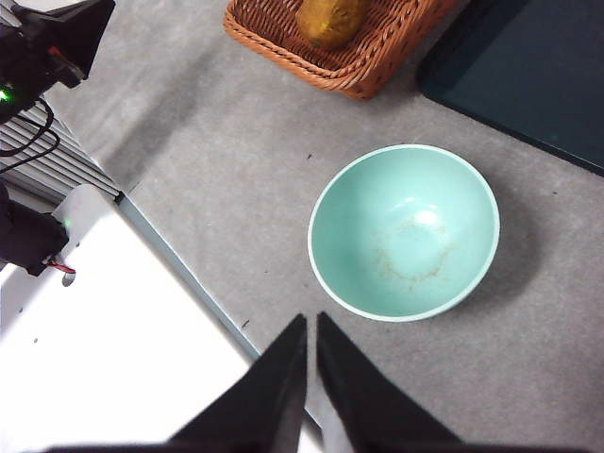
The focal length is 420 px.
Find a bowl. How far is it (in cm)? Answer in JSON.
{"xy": [404, 231], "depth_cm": 32.1}
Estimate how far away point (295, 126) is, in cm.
40.7
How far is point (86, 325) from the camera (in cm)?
41.3
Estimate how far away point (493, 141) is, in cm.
32.2
